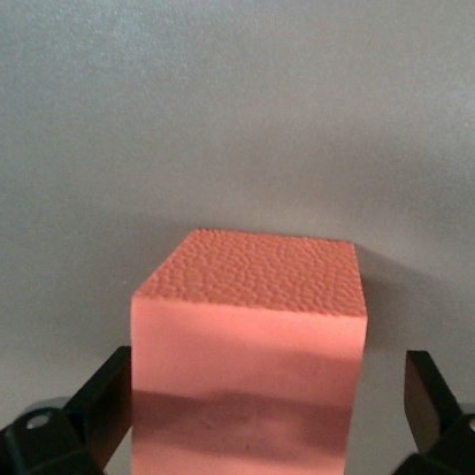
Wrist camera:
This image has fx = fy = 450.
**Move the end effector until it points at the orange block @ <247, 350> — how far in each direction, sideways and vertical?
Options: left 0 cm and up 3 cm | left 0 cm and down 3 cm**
left 0 cm and up 3 cm

